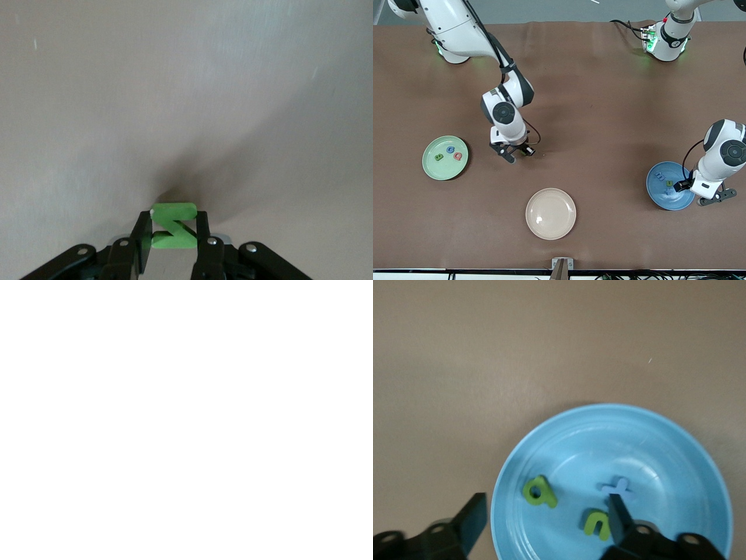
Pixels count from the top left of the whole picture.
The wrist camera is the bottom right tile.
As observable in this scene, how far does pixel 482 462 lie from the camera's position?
0.735 feet

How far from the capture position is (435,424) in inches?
8.92

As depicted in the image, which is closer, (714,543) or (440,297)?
(714,543)

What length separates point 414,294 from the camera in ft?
0.74

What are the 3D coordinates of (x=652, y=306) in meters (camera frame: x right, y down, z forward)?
(0.085, -0.109, 0.209)

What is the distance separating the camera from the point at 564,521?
0.21 meters

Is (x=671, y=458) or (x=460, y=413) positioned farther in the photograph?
(x=460, y=413)

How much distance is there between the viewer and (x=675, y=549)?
99 millimetres

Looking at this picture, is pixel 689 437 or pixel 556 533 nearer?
pixel 689 437

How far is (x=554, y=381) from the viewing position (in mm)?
217

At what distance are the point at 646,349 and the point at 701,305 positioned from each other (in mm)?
64

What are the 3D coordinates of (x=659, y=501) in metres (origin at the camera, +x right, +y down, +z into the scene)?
(0.090, 0.073, 0.206)

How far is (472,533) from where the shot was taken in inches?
5.00

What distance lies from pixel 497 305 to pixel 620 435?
172mm

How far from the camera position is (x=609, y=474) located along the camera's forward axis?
0.21 meters

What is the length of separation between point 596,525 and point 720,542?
0.10 m

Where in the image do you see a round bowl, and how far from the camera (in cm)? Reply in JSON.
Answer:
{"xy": [539, 492], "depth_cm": 21.3}

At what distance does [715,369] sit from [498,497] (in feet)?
0.75
